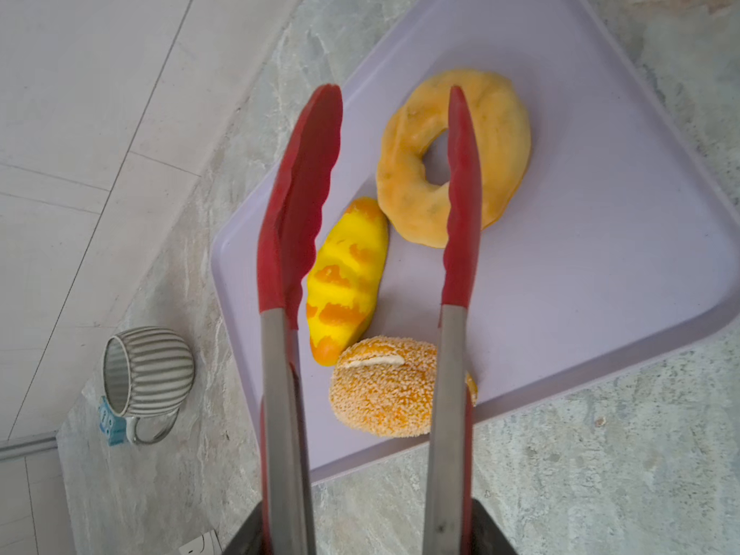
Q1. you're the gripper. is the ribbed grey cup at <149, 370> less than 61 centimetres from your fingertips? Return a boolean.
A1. true

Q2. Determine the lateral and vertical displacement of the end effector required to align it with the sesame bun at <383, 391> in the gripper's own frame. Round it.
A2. right 1 centimetre, down 5 centimetres

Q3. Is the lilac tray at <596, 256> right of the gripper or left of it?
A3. right

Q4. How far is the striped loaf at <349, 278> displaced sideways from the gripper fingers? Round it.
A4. left 1 centimetre

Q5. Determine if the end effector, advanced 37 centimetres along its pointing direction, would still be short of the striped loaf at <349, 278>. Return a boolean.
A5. false

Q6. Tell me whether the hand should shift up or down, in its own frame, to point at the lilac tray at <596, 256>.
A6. up

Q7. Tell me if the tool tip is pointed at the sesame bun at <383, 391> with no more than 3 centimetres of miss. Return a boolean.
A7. false

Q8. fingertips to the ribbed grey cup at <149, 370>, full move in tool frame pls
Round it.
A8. left 23 centimetres, down 14 centimetres, forward 27 centimetres

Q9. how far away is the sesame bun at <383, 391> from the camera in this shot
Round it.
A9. 23 centimetres

